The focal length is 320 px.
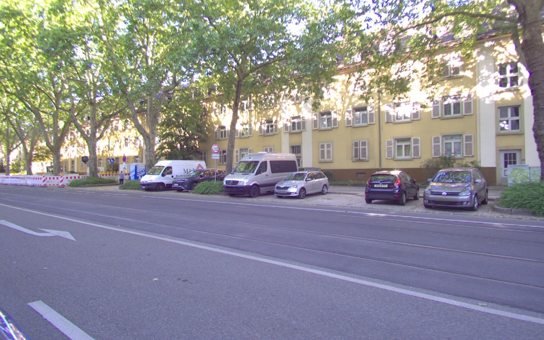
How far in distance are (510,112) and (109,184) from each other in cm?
3832

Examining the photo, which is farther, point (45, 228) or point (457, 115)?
point (457, 115)

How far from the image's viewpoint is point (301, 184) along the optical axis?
57.1ft

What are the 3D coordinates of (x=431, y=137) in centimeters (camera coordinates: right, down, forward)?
(1222, -247, 2504)

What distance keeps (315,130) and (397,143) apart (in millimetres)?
7659

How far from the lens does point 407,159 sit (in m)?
26.0

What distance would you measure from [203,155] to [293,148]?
13.5m

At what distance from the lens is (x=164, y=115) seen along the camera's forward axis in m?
39.4

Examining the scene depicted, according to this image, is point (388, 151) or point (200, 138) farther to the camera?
point (200, 138)

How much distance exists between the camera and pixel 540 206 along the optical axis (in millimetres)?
10909

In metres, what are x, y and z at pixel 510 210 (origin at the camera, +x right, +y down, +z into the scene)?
(8.15, 1.35, 11.34)

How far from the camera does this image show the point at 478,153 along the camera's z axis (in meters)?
23.3

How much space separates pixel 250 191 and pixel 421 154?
49.3 ft

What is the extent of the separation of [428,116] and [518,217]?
51.8 feet

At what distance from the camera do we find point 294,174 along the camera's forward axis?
19006 mm

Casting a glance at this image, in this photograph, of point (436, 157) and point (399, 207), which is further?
point (436, 157)

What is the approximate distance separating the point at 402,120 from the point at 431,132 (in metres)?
2.40

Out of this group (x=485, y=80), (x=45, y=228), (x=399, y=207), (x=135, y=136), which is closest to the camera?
(x=45, y=228)

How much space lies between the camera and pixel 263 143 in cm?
3467

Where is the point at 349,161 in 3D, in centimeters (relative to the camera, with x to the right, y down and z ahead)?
(692, -75, 2885)

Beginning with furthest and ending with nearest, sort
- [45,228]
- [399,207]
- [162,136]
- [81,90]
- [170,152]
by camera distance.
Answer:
[162,136]
[170,152]
[81,90]
[399,207]
[45,228]

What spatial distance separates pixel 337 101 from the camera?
29.5m

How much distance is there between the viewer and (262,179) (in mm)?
18737
